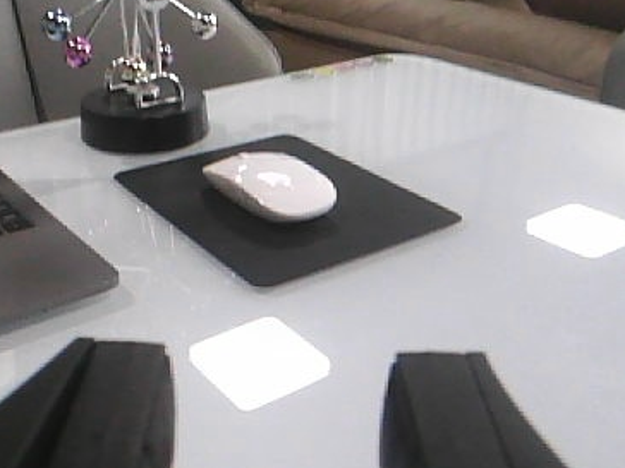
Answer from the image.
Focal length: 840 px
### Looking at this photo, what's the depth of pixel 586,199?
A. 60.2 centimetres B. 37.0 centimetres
A. 60.2 centimetres

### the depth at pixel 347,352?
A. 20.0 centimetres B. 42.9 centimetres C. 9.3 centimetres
B. 42.9 centimetres

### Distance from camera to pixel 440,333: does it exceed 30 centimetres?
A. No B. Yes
B. Yes

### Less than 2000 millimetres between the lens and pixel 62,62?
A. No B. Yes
B. Yes

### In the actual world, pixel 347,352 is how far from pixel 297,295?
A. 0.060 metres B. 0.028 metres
A. 0.060 metres

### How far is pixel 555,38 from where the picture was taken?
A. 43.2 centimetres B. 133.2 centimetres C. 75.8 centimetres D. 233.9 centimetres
B. 133.2 centimetres

